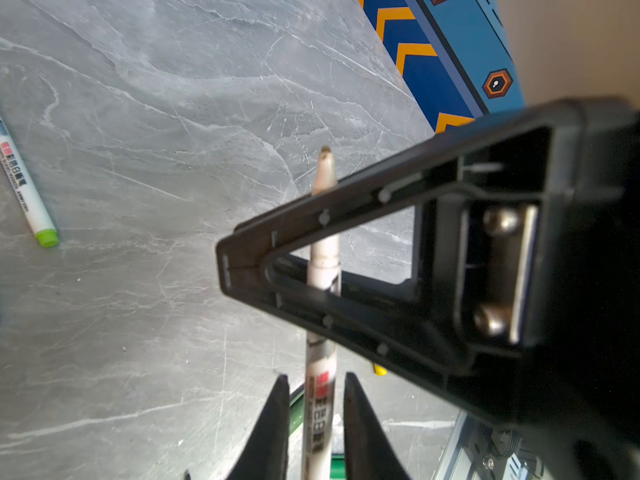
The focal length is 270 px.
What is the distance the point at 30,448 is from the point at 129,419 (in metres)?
0.044

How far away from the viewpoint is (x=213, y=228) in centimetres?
23.7

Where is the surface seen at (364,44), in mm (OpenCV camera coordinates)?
(81, -332, 483)

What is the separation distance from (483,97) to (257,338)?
0.569m

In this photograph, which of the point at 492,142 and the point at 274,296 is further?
the point at 274,296

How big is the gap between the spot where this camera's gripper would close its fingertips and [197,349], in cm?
14.5

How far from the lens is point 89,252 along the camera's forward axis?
0.610ft

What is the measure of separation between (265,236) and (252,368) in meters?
0.184

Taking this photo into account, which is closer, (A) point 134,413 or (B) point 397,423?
(A) point 134,413

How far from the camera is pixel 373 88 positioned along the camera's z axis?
0.454m

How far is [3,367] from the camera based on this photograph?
0.494 feet

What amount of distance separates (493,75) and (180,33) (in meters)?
0.515

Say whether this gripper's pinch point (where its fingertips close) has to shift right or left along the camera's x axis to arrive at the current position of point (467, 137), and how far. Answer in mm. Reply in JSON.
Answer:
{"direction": "right", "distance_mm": 29}

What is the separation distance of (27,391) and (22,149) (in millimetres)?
148

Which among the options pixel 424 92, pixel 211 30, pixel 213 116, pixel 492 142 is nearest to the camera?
pixel 492 142

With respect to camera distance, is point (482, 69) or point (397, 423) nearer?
point (397, 423)

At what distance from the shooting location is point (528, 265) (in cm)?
5.4

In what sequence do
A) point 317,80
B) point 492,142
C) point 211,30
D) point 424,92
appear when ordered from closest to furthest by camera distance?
point 492,142 < point 211,30 < point 317,80 < point 424,92

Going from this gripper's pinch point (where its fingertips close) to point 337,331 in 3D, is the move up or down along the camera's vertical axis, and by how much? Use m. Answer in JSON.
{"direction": "up", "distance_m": 0.026}

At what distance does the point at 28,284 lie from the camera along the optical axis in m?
0.165

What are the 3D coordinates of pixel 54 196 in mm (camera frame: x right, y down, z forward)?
(-184, -28, 184)

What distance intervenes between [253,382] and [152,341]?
81mm

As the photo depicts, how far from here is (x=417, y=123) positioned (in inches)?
19.81

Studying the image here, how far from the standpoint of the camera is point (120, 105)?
0.738 feet

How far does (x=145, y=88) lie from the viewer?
241 millimetres

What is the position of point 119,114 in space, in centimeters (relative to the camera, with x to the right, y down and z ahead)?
(-16.7, -9.8, 22.2)

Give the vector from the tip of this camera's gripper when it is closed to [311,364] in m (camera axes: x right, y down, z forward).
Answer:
(-0.002, -0.013, -0.013)
